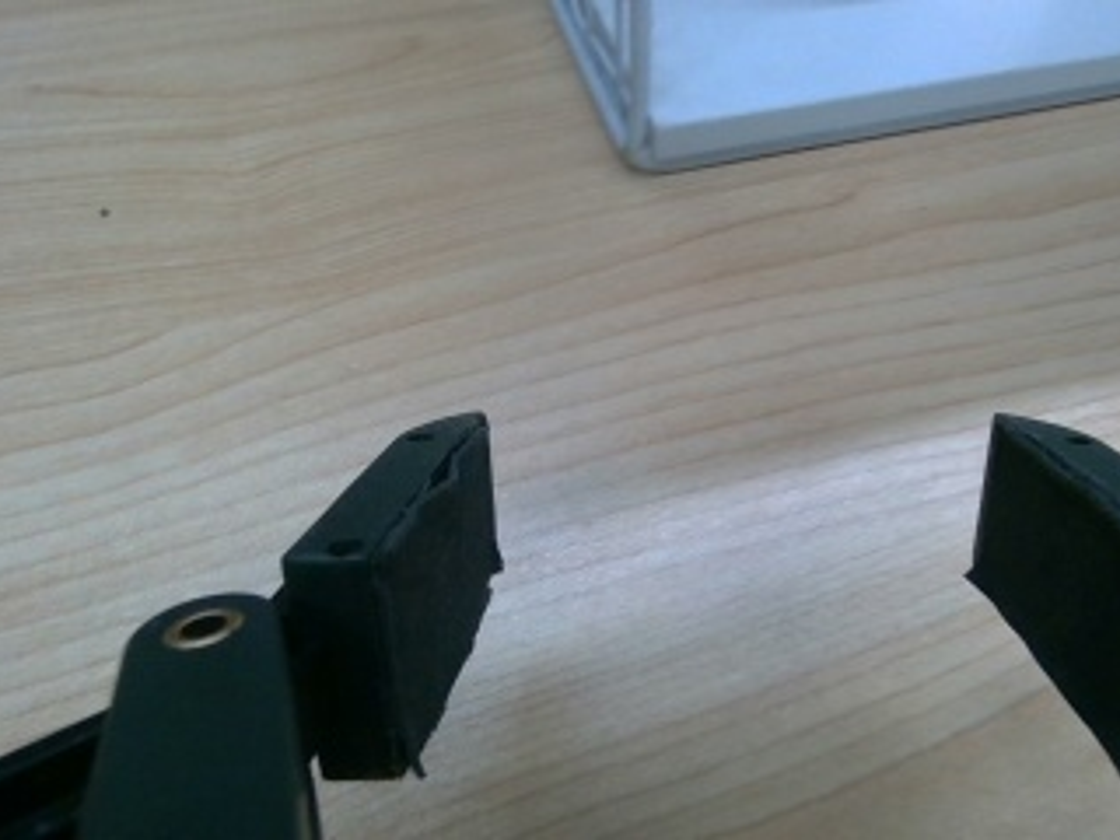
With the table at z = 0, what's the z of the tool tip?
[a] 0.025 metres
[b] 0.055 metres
[a] 0.025 metres
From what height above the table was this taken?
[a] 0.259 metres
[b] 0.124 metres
[b] 0.124 metres
